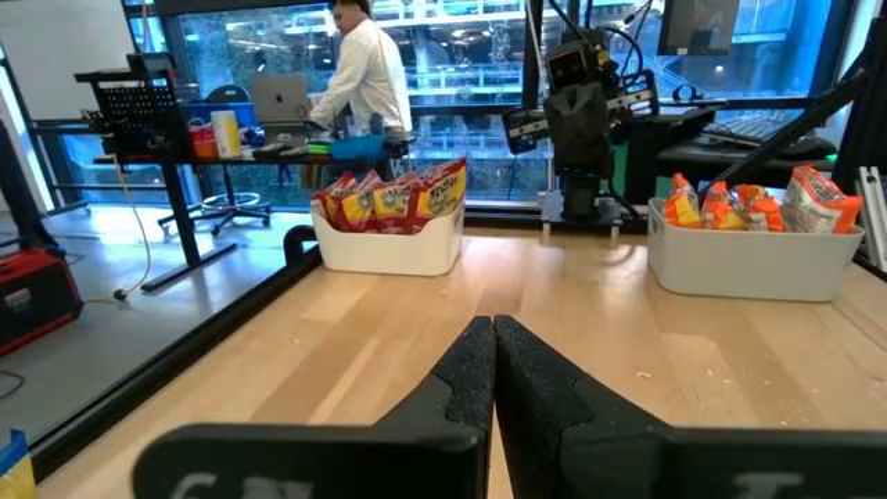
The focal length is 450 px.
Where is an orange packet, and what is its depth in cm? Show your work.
Position in the image: (821, 212)
Opposite edges: (785, 193), (856, 217)
Size in pixels = sqrt((856 - 785)^2 + (217 - 193)^2) = 75 px
Real size: about 7.6 cm
Distance = focal length * real size / size in pixels = 450 * 7.6 / 75 = 45.6 cm
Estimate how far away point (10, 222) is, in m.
3.086
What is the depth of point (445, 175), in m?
0.595
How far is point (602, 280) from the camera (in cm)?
56.3
